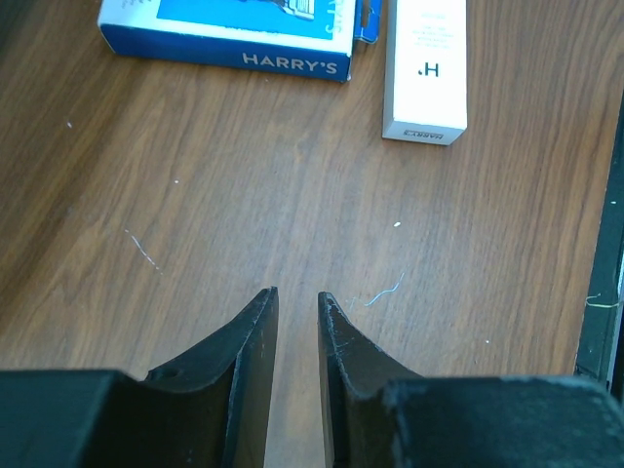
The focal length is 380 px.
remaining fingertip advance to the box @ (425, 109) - 18 centimeters.
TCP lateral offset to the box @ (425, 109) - Right 9 centimeters.
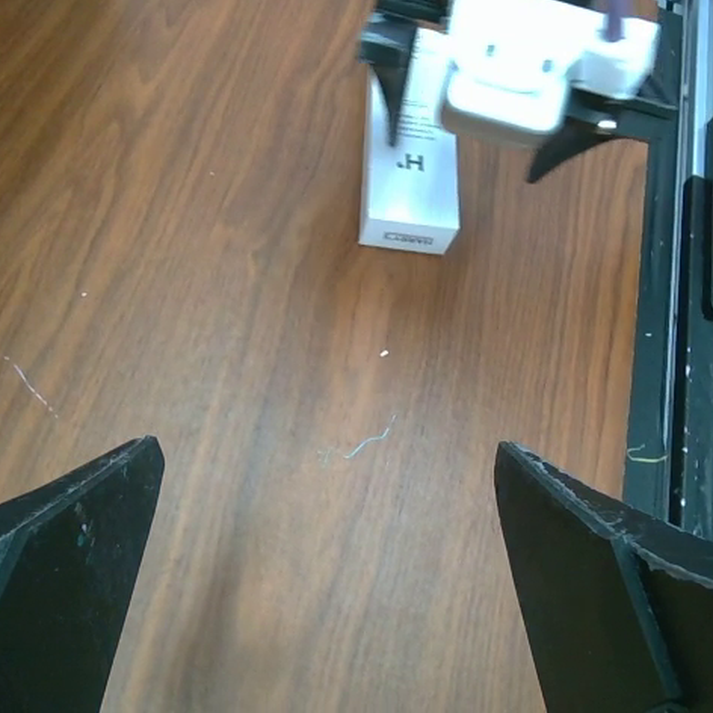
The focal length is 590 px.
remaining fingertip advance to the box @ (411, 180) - 24 centimeters.
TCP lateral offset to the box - Right 4 centimeters.
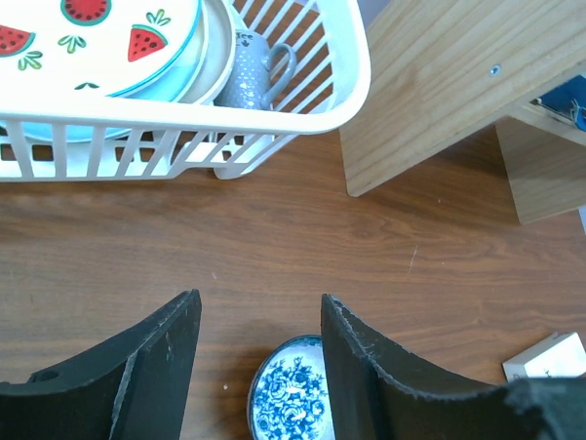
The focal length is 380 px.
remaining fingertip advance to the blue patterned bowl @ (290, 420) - 3 centimeters.
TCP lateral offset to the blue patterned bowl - Right 2 centimeters.
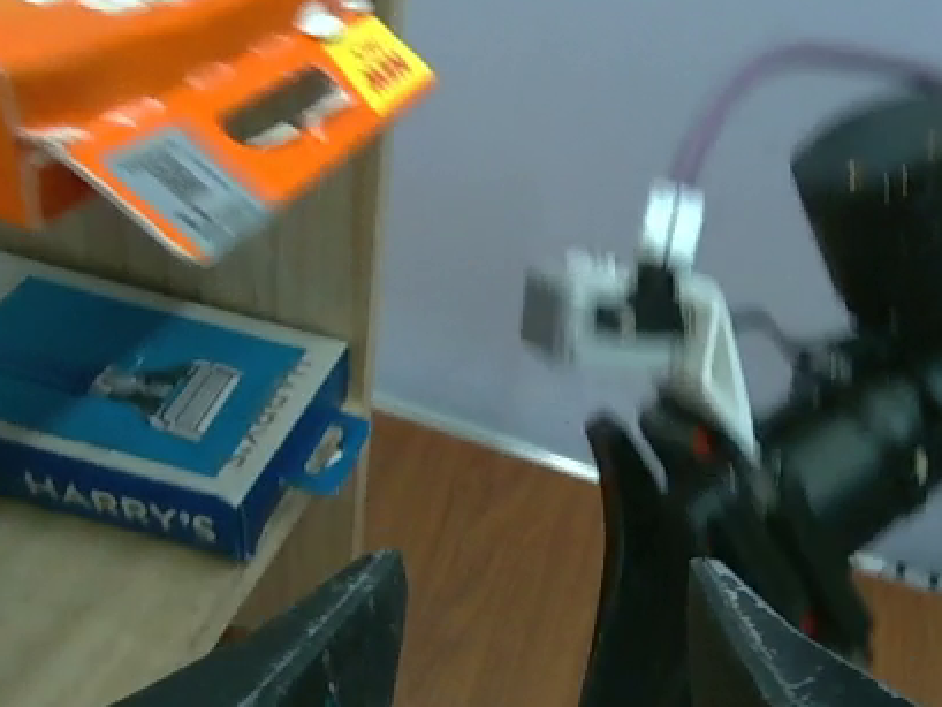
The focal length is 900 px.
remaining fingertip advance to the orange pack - 5 centimeters.
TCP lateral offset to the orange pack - Left 7 centimeters.
